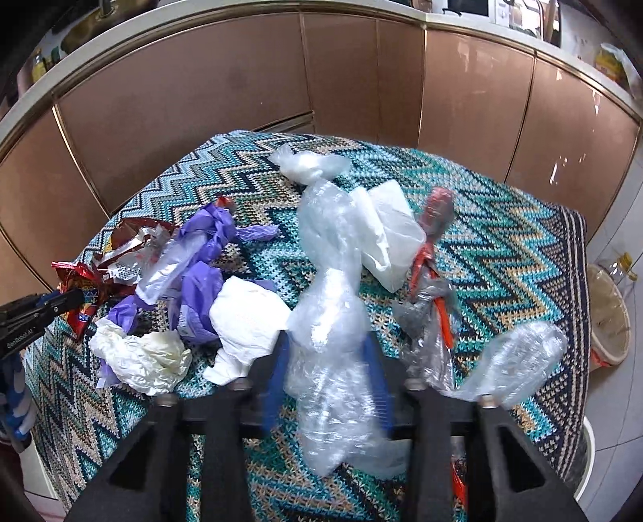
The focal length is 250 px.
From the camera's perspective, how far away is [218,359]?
5.19 inches

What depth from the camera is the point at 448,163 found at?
24.2 centimetres

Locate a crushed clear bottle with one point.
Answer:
(518, 362)

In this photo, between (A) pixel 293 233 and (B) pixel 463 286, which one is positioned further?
(A) pixel 293 233

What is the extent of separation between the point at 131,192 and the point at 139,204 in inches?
7.33

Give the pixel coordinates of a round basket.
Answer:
(607, 318)

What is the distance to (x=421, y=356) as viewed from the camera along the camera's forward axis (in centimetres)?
10.7

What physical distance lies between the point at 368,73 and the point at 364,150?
0.577 metres

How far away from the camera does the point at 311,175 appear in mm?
219

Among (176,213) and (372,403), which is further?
(176,213)

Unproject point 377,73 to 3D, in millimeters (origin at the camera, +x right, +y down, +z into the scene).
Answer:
(161, -651, 599)

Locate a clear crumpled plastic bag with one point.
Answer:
[329,288]

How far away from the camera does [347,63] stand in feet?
1.695

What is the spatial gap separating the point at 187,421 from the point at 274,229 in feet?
0.521

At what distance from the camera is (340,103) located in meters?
0.608

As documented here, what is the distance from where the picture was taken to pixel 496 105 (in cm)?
58.7

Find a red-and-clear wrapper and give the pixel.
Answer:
[431, 257]

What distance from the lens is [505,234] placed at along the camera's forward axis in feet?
0.608

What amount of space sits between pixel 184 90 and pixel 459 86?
92.3cm

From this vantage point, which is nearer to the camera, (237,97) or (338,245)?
(338,245)

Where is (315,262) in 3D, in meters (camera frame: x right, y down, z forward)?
(-0.007, -0.006, 0.145)
